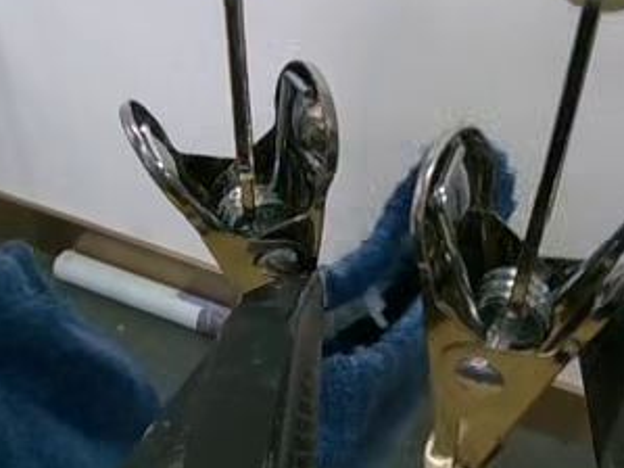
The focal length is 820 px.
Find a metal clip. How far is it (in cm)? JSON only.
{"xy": [514, 312], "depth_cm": 9.5}
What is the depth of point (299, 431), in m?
0.075
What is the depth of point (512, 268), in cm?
9.8
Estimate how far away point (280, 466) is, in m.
0.068
